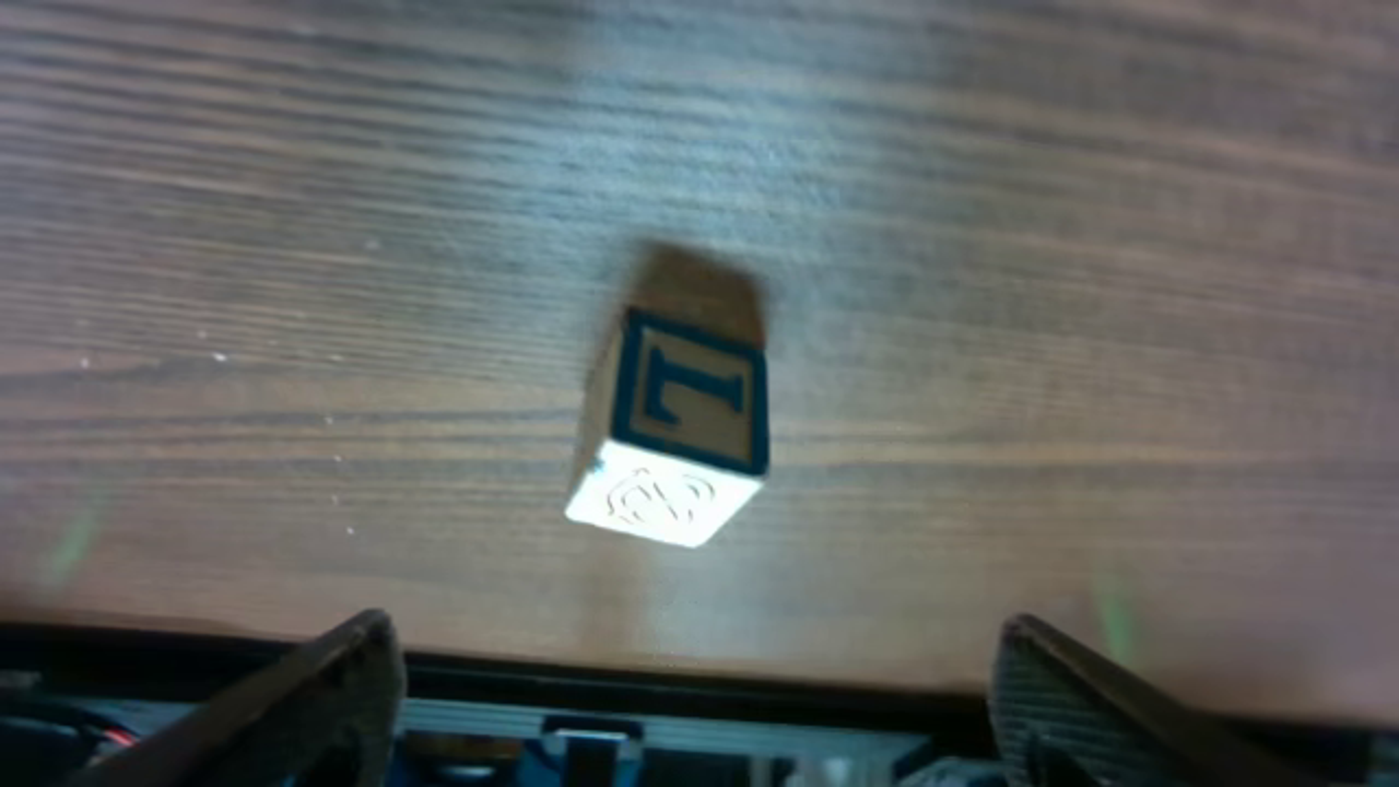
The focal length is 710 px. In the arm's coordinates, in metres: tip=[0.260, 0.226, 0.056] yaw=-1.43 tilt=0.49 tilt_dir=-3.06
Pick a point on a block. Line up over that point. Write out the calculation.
Block: pixel (672, 444)
Going straight down, the gripper lands at: (701, 406)
Offset right in the image ≈ -0.005 m
Offset up in the image ≈ -0.002 m
Image right, in the arm's axes = (cos(yaw), sin(yaw)) = (cos(-1.43), sin(-1.43)) = (0.140, -0.990)
Image up, in the arm's axes = (-sin(yaw), cos(yaw)) = (0.990, 0.140)
Move = offset right * image right + offset up * image up = -0.005 * (0.140, -0.990) + (-0.002) * (0.990, 0.140) = (-0.003, 0.005) m
Goal = tip + move = (0.260, 0.226) + (-0.003, 0.005) = (0.257, 0.231) m
Distance to move = sqrt((-0.003)^2 + 0.005^2) = 0.006 m
Already lined up (within 0.02 m)? 0.006 < 0.02, so yes
